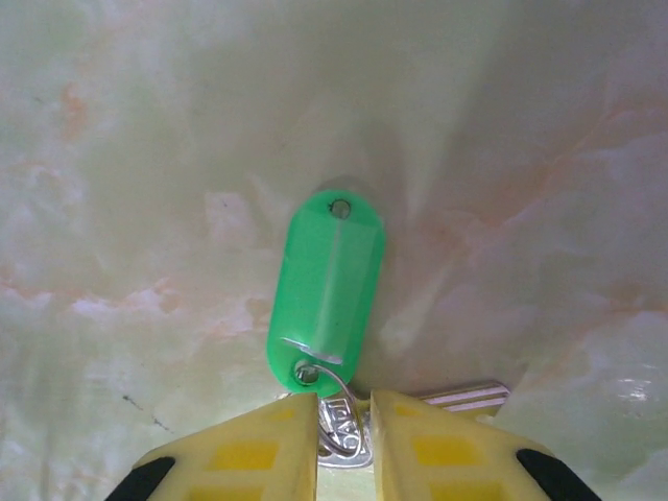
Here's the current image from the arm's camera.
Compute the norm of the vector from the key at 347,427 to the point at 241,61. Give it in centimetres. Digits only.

9.3

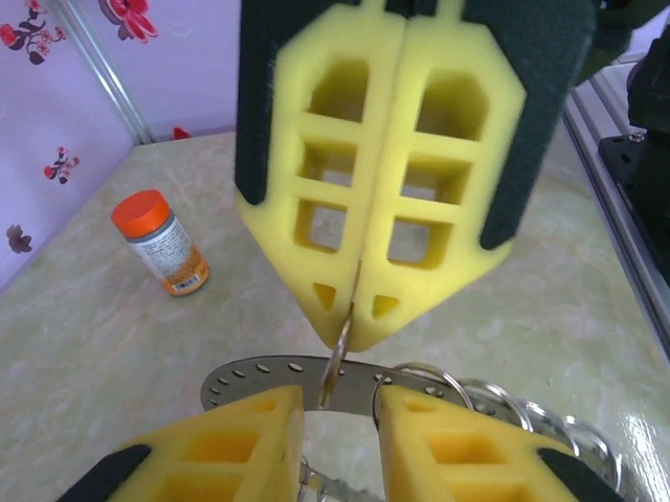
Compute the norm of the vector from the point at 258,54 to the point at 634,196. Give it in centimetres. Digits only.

43.6

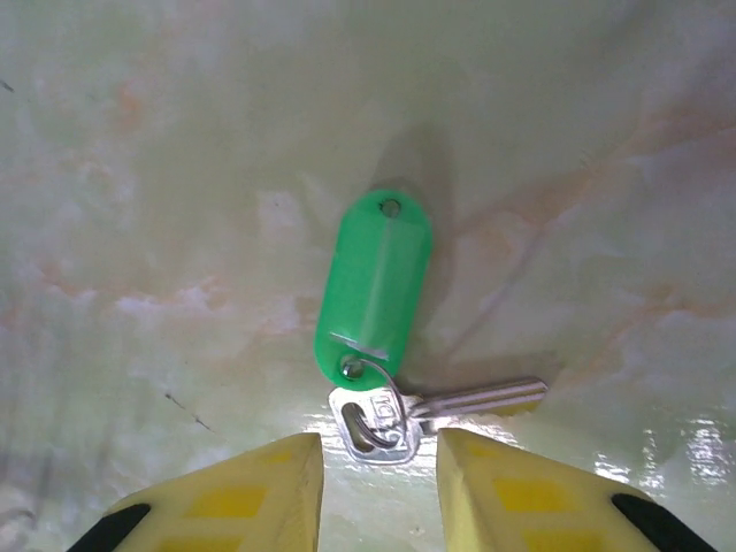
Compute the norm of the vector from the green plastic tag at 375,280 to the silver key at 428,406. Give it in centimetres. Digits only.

3.5

